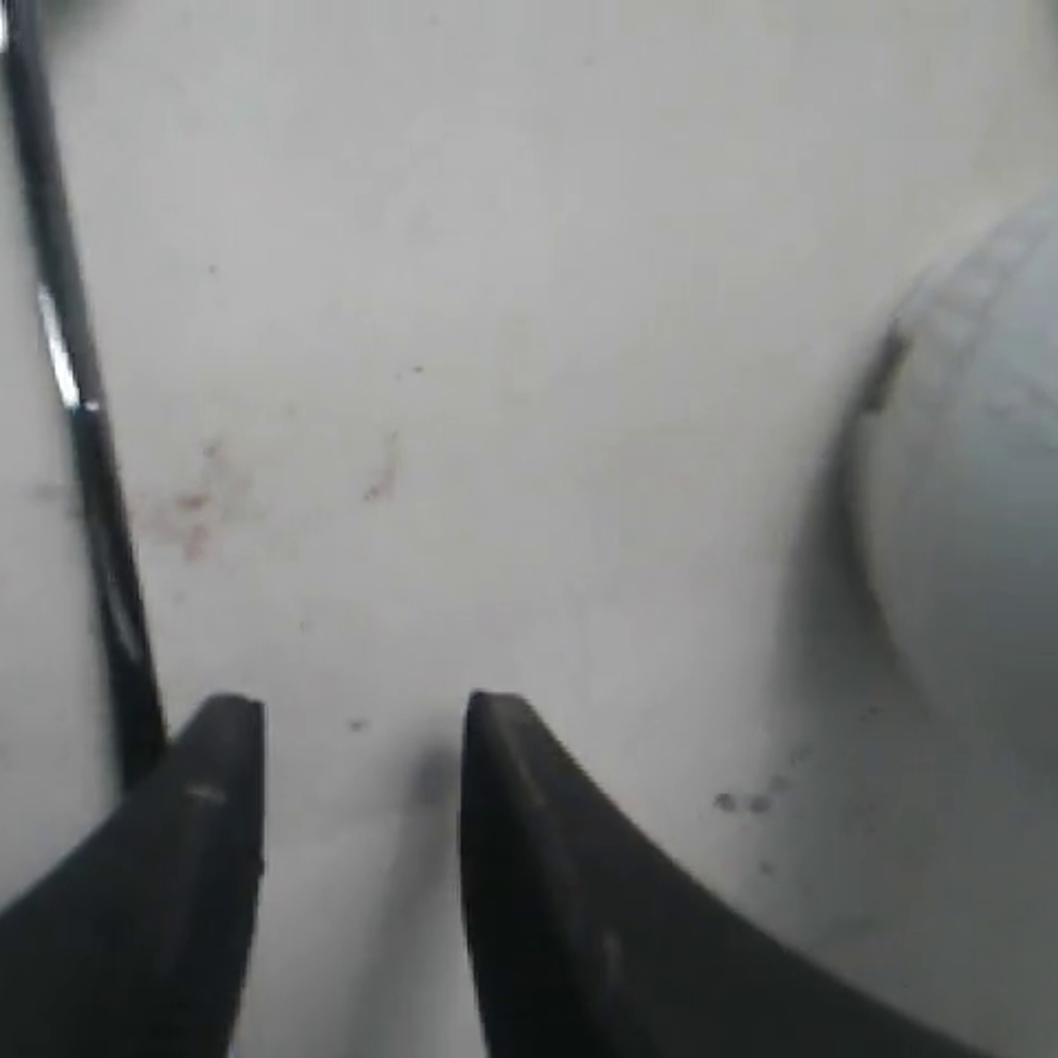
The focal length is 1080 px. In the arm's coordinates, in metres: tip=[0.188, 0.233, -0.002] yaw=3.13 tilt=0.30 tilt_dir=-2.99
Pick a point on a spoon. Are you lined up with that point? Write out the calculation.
Spoon: at (76, 375)
Spot straight below the gripper: (332, 716)
Error right in the picture: about -0.027 m
Error up in the picture: about 0.043 m
Picture right, in the arm's axes = (cos(yaw), sin(yaw)) = (cos(3.13), sin(3.13)) = (-1.000, 0.012)
Picture up, in the arm's axes = (-sin(yaw), cos(yaw)) = (-0.012, -1.000)
Move = error right * picture right + error up * picture up = -0.027 * (-1.000, 0.012) + 0.043 * (-0.012, -1.000) = (0.026, -0.043) m
Target = tip + move = (0.188, 0.233) + (0.026, -0.043) = (0.214, 0.190) m
Distance to move = sqrt(0.026^2 + (-0.043)^2) = 0.050 m
Lined up (within 0.02 m)? 0.050 >= 0.02, so no
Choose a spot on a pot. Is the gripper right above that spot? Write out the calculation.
Pot: at (979, 574)
Spot straight below the gripper: (332, 716)
Error right in the picture: about 0.062 m
Error up in the picture: about 0.025 m
Picture right, in the arm's axes = (cos(yaw), sin(yaw)) = (cos(3.13), sin(3.13)) = (-1.000, 0.012)
Picture up, in the arm's axes = (-sin(yaw), cos(yaw)) = (-0.012, -1.000)
Move = error right * picture right + error up * picture up = 0.062 * (-1.000, 0.012) + 0.025 * (-0.012, -1.000) = (-0.062, -0.024) m
Target = tip + move = (0.188, 0.233) + (-0.062, -0.024) = (0.126, 0.209) m
Distance to move = sqrt((-0.062)^2 + (-0.024)^2) = 0.066 m
Lined up (within 0.02 m)? 0.066 >= 0.02, so no
